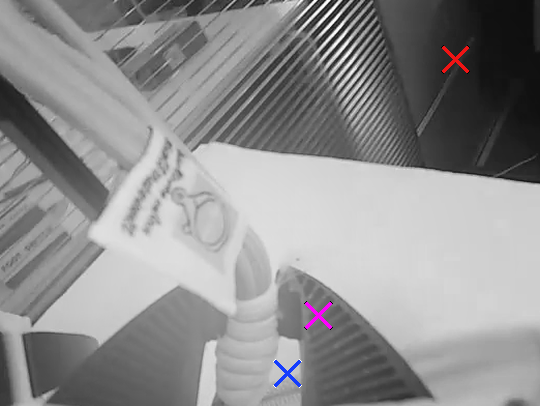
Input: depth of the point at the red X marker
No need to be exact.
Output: roughly 64 in
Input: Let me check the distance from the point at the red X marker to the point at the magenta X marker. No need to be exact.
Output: roughly 68 in
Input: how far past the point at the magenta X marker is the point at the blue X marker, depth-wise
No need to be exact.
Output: roughly 12 in
